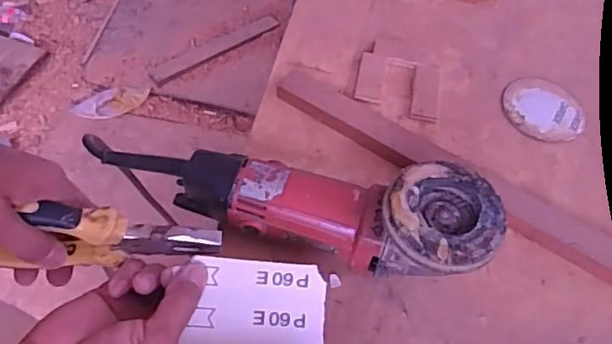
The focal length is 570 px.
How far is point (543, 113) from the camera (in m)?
0.630
